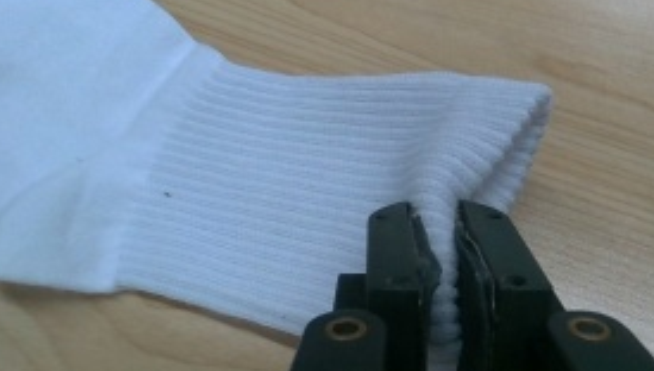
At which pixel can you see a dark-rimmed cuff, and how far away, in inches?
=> no dark-rimmed cuff in view
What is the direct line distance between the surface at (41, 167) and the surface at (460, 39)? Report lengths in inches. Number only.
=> 5.2
